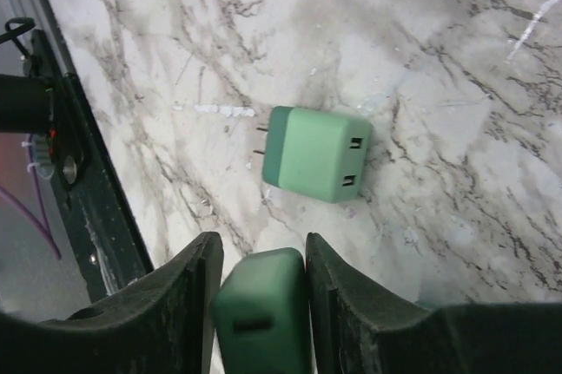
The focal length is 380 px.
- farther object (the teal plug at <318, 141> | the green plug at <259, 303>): the teal plug
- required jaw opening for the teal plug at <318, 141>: 4.9 centimeters
